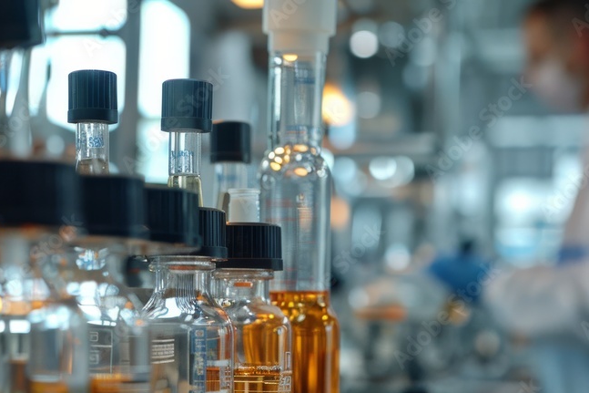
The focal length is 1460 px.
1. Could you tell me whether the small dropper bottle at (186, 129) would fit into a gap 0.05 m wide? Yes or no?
Yes.
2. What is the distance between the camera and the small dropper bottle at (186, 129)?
Approximately 0.727 m.
